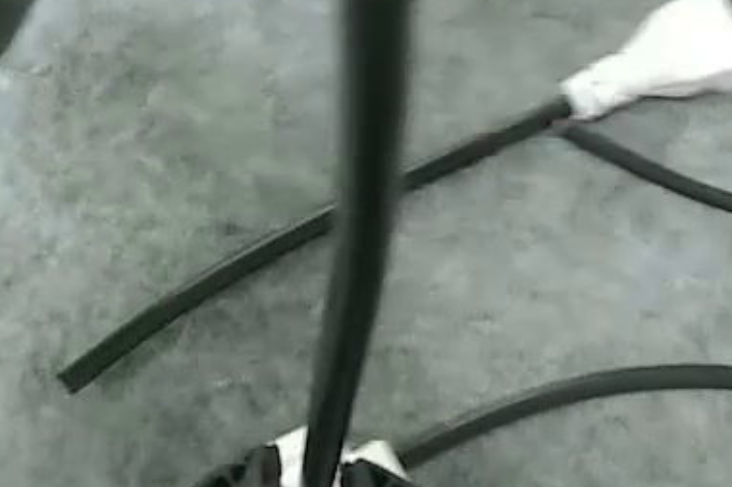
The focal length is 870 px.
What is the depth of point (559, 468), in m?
0.19
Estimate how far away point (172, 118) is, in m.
0.20
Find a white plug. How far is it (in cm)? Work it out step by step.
Location: (692, 47)
Endpoints: (643, 23), (701, 93)
Apparent span = sqrt((701 - 643)^2 + (93 - 23)^2) = 91 px
True span ≈ 2.0 cm
Depth = focal length * true span / apparent span = 870 * 2.0 / 91 = 19.1 cm
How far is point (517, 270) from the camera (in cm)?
19.4
